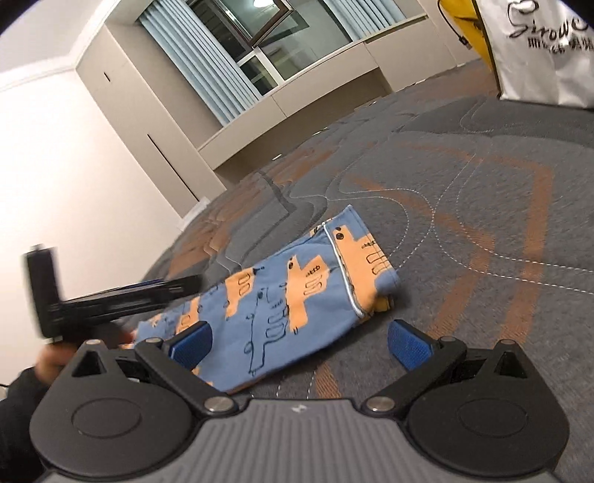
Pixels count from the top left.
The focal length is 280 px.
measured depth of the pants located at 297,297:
0.7 ft
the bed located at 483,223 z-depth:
0.6 ft
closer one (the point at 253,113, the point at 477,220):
The point at 477,220
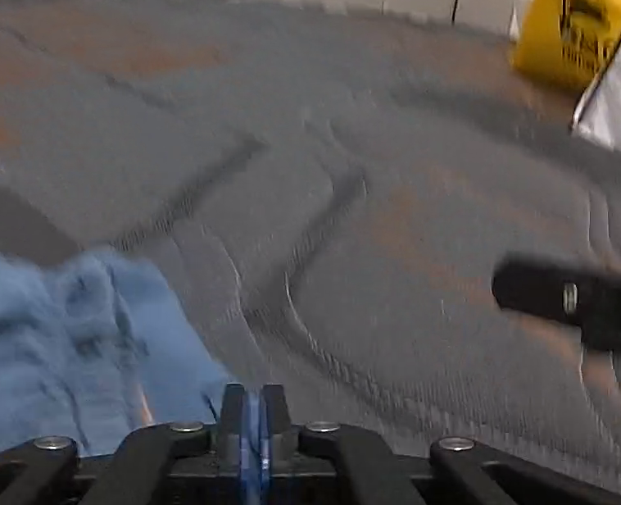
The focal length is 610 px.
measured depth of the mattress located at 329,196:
1.3 ft
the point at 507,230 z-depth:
1.2 ft
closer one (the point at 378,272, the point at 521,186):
The point at 378,272
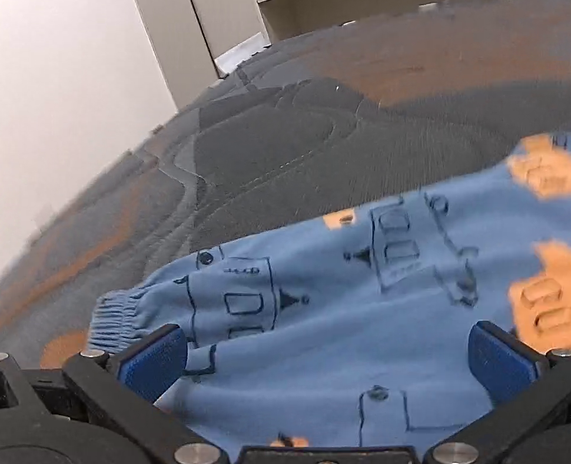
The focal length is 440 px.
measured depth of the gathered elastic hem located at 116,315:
0.7 ft
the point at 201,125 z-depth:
1.9 ft
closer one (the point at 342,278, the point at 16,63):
The point at 342,278
